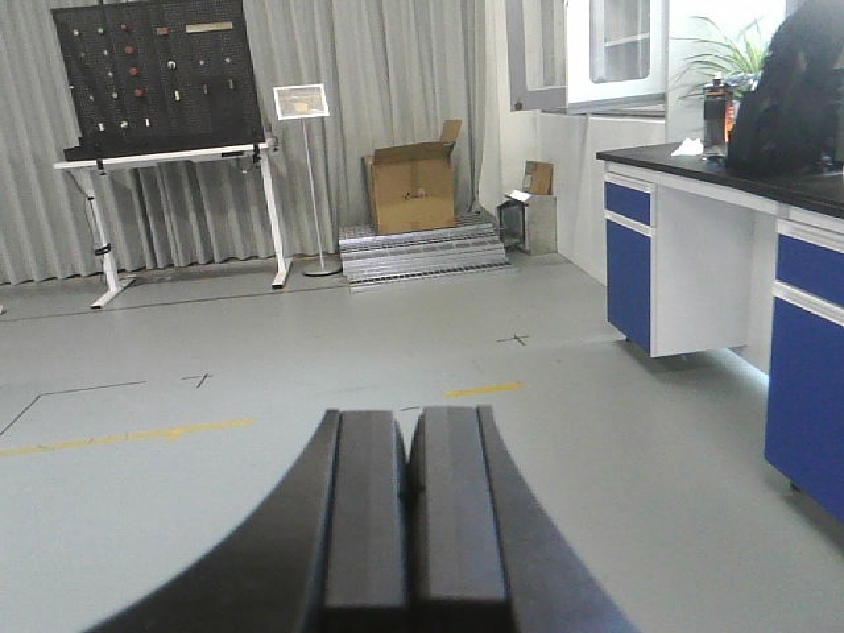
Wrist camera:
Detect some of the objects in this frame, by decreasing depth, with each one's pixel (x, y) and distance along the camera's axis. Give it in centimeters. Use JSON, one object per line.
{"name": "gray curtain", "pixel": [392, 71], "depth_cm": 433.0}
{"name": "cardboard box", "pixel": [537, 180], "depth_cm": 402.6}
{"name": "cardboard box", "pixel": [410, 186], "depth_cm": 394.5}
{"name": "sign stand", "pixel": [302, 103], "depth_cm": 380.6}
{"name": "metal panel stack", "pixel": [369, 259], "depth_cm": 380.6}
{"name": "black pegboard", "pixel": [149, 75], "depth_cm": 353.1}
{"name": "white wall cabinet", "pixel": [569, 56], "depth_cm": 238.9}
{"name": "green potted plant", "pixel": [739, 60], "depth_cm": 237.1}
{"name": "white crumpled tissue", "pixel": [689, 147], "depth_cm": 216.8}
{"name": "blue white cabinet", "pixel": [678, 261], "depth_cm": 216.7}
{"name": "dark bottle", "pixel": [718, 115], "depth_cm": 188.5}
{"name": "black backpack", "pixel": [787, 124], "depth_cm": 151.1}
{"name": "blue white cabinet", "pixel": [805, 420], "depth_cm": 146.0}

